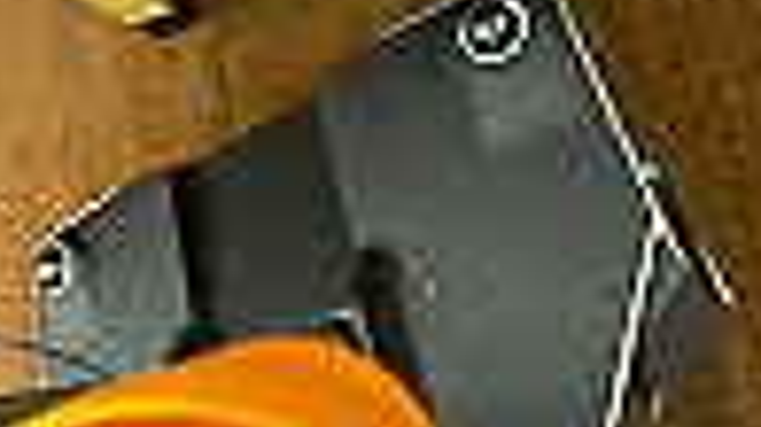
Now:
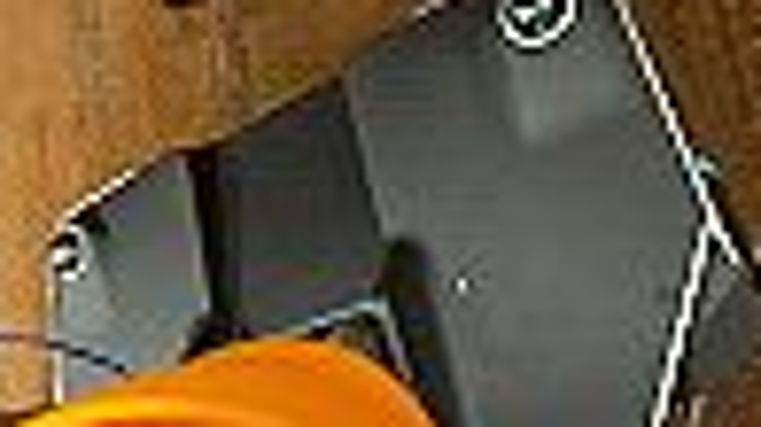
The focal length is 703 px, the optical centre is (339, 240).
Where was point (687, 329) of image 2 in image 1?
[640, 321]
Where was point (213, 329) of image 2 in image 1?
[193, 339]
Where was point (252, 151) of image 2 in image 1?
[228, 170]
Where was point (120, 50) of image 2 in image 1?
[104, 78]
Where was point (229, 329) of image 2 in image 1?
[206, 339]
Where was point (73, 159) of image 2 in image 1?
[57, 182]
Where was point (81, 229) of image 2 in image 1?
[65, 245]
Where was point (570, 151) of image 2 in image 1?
[527, 161]
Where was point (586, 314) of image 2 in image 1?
[544, 313]
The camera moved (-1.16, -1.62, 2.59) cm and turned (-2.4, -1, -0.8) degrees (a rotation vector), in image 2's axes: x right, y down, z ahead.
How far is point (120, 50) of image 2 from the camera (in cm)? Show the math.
Same point in image 1: (104, 78)
Lens distortion: small
Corrected for the turn = (104, 78) rotated by (2.4, 1, 0.8) degrees = (118, 44)
Parallax in y = 44 - 50 = -6 px, too small to triangulate
Estimated depth ≈ 113.2 cm
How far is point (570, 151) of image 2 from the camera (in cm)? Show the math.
Same point in image 1: (527, 161)
Lens distortion: small
Corrected for the turn = (527, 161) rotated by (2.4, 1, 0.8) degrees = (543, 133)
Parallax in x = 543 - 570 = -27 px
Pixels from centre = 543 - 339 = 204 px
Depth = (focal length × move right - pixels from centre × move ahead) / parallax = (703 × (-1.16) - 204 × 2.59) / (-27) = (-815.48 - 528.36) / (-27) = -1343.84 / (-27) = 49.8 cm
